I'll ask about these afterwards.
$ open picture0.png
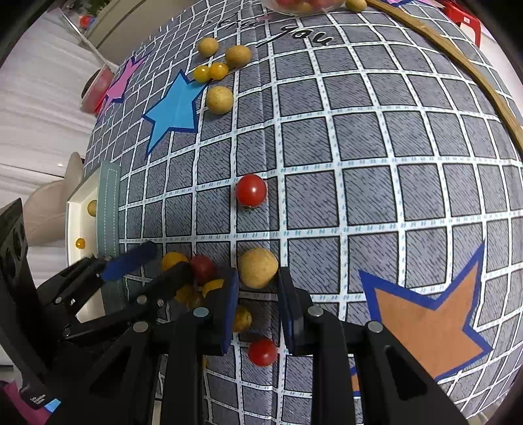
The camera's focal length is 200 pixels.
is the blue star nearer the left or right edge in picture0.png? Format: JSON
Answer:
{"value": "left"}
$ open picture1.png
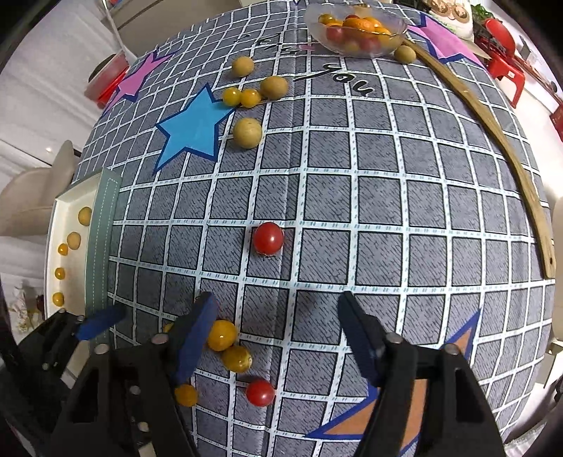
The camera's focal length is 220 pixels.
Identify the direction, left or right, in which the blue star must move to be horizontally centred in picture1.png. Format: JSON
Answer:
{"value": "right"}
